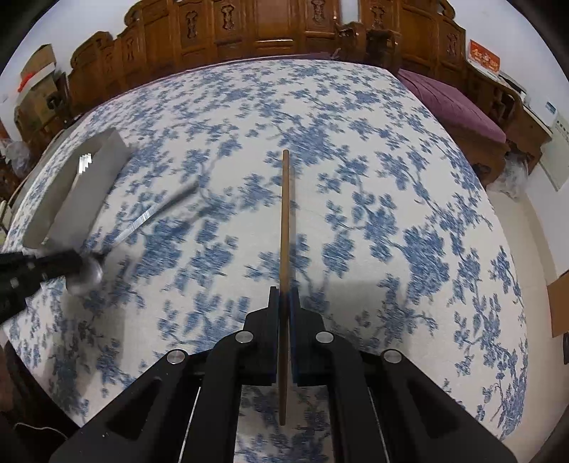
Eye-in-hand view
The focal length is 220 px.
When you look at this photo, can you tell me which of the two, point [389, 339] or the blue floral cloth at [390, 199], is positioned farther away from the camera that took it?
That would be the blue floral cloth at [390, 199].
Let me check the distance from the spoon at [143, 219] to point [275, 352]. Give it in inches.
Estimated: 7.7 in.
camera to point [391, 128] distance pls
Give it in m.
Depth: 0.254 m.
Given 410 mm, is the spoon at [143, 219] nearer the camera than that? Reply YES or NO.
YES
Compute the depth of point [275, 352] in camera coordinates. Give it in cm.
7.3 cm, roughly.
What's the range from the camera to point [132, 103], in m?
0.421 m or so.
